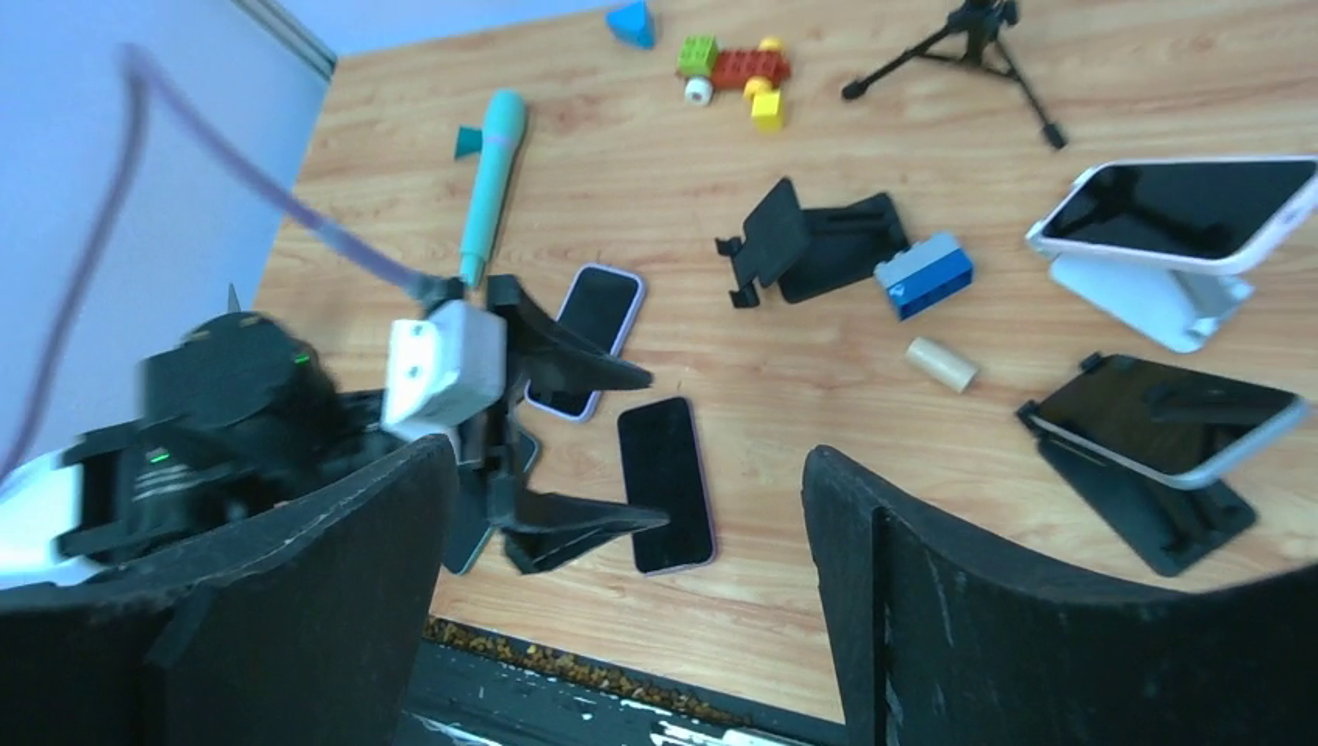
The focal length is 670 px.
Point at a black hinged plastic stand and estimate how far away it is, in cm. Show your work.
Pixel: (798, 233)
Endpoints: (731, 261), (892, 204)
Apparent size = √((892 - 731)² + (261 - 204)²) = 171 px
Real size ≈ 14.0 cm
Depth = focal length × real size / apparent size = 670 × 14.0 / 171 = 54.9 cm
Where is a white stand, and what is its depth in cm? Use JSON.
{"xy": [1174, 303], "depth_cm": 46.6}
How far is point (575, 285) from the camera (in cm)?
66.6
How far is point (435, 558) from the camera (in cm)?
13.6
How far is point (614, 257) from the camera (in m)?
0.674
